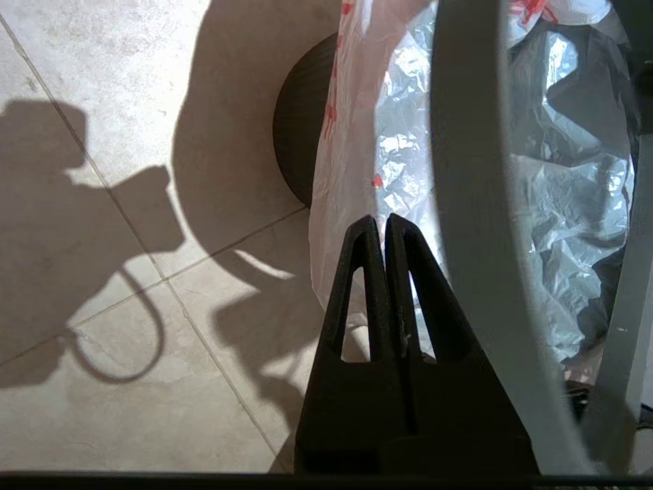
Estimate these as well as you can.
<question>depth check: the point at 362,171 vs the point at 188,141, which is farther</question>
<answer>point at 188,141</answer>
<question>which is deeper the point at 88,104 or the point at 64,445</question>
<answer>point at 64,445</answer>
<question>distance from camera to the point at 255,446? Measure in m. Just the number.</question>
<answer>0.528</answer>
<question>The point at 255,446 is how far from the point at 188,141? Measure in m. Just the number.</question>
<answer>0.361</answer>
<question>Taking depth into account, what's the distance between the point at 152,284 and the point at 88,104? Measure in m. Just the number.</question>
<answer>0.171</answer>
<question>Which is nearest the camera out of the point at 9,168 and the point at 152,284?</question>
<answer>point at 9,168</answer>
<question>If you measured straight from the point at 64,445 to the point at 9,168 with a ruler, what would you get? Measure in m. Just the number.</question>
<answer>0.274</answer>
